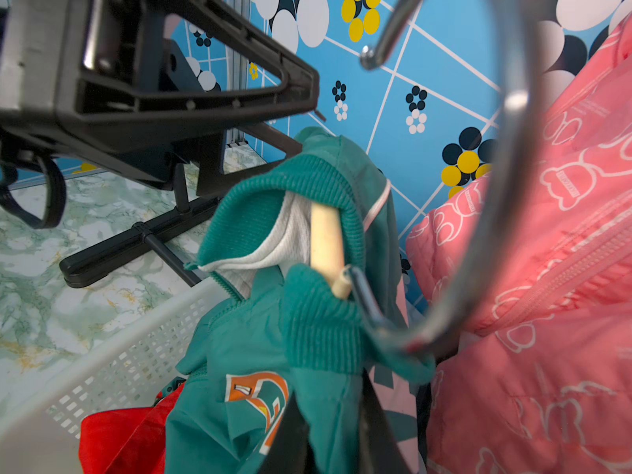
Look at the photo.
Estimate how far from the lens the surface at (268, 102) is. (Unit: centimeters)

10.4 centimeters

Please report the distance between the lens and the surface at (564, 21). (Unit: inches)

11.8 inches

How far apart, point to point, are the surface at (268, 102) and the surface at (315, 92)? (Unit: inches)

0.8 inches

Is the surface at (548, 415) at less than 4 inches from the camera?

no

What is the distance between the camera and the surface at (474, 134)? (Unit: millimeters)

405 millimeters

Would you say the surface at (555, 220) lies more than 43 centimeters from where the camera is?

no

